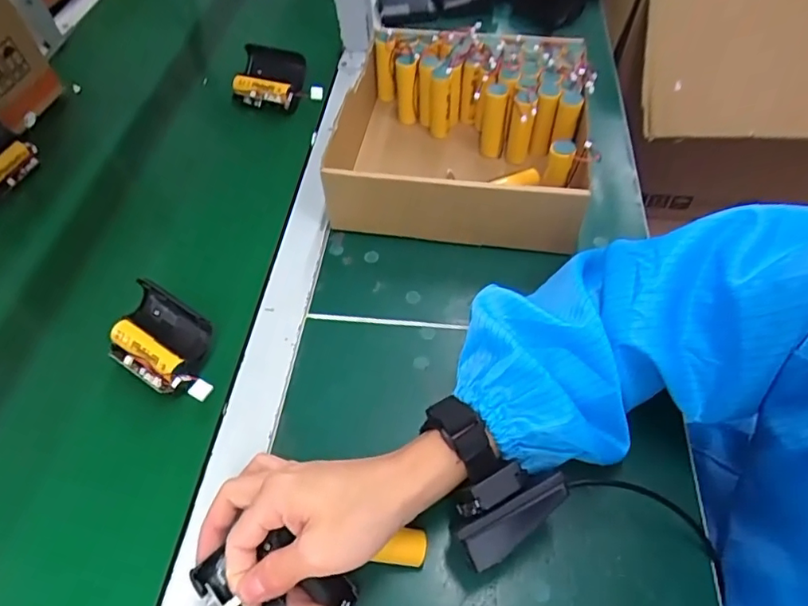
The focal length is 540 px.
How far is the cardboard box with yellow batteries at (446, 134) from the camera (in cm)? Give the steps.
Endpoints: (320, 167), (588, 167)
Real size ≈ 26.3 cm
Size in the image = 588 - 320 = 268 px
Distance = focal length · real size / size in the image = 540 · 26.3 / 268 = 53.0 cm
